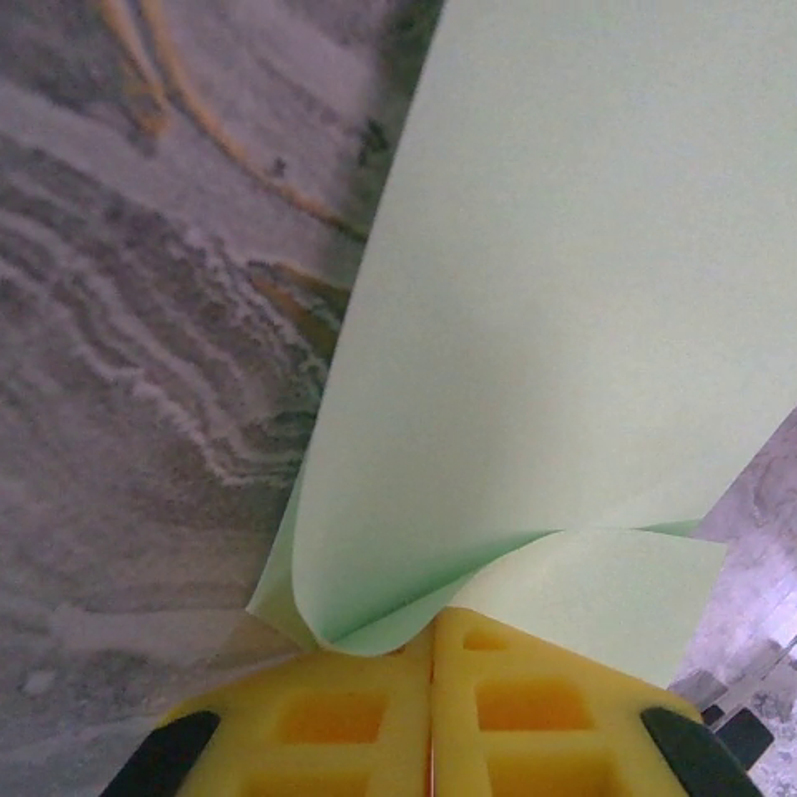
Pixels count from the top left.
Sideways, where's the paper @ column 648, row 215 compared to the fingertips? Roughly 0.022 m to the right for the paper @ column 648, row 215.
